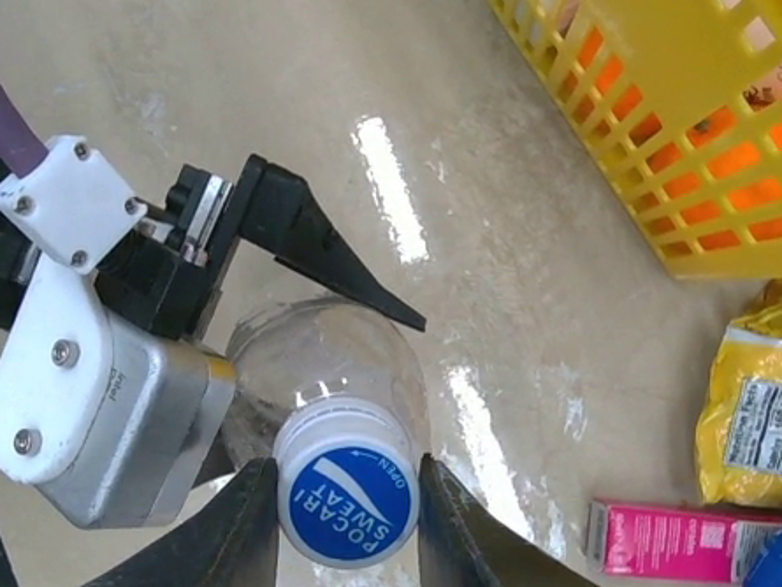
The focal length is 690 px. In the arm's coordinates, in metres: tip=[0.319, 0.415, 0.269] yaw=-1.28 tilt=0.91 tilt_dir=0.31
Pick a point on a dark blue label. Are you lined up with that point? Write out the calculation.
Dark blue label: pixel (350, 498)
Where the gripper would land if it went straight down: (348, 469)
Gap right in the picture ~ 0.000 m
Gap up in the picture ~ -0.005 m
Picture right, in the arm's axes = (cos(yaw), sin(yaw)) = (cos(-1.28), sin(-1.28)) = (0.287, -0.958)
Picture up, in the arm's axes = (-sin(yaw), cos(yaw)) = (0.958, 0.287)
Move = gap right * picture right + gap up * picture up = 0.000 * (0.287, -0.958) + (-0.005) * (0.958, 0.287) = (-0.005, -0.001) m
Goal = tip + move = (0.319, 0.415) + (-0.005, -0.001) = (0.314, 0.414) m
Distance to move = sqrt((-0.005)**2 + (-0.001)**2) = 0.005 m
Lined up (within 0.02 m)? 0.005 < 0.02, so yes
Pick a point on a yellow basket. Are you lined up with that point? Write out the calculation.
Yellow basket: pixel (651, 58)
Where the gripper would land if it went straight down: (348, 469)
Gap right in the picture ~ 0.111 m
Gap up in the picture ~ 0.146 m
Picture right, in the arm's axes = (cos(yaw), sin(yaw)) = (cos(-1.28), sin(-1.28)) = (0.287, -0.958)
Picture up, in the arm's axes = (-sin(yaw), cos(yaw)) = (0.958, 0.287)
Move = gap right * picture right + gap up * picture up = 0.111 * (0.287, -0.958) + 0.146 * (0.958, 0.287) = (0.172, -0.064) m
Goal = tip + move = (0.319, 0.415) + (0.172, -0.064) = (0.491, 0.351) m
Distance to move = sqrt(0.172**2 + (-0.064)**2) = 0.184 m
Lined up (within 0.02 m)? 0.184 >= 0.02, so no
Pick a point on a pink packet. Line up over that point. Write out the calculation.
Pink packet: pixel (644, 542)
Where the gripper would land if it went straight down: (348, 469)
Gap right in the picture ~ 0.146 m
Gap up in the picture ~ -0.056 m
Picture right, in the arm's axes = (cos(yaw), sin(yaw)) = (cos(-1.28), sin(-1.28)) = (0.287, -0.958)
Picture up, in the arm's axes = (-sin(yaw), cos(yaw)) = (0.958, 0.287)
Move = gap right * picture right + gap up * picture up = 0.146 * (0.287, -0.958) + (-0.056) * (0.958, 0.287) = (-0.012, -0.156) m
Goal = tip + move = (0.319, 0.415) + (-0.012, -0.156) = (0.307, 0.259) m
Distance to move = sqrt((-0.012)**2 + (-0.156)**2) = 0.156 m
Lined up to begin with (within 0.02 m)? 0.156 >= 0.02, so no
